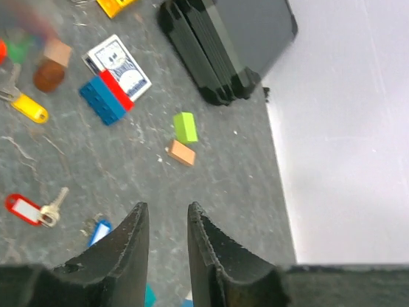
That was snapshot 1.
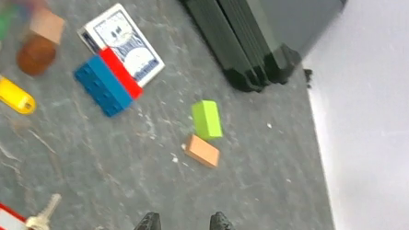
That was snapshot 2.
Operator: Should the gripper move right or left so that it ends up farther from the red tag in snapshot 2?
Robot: right
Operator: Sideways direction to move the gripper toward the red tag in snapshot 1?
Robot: left
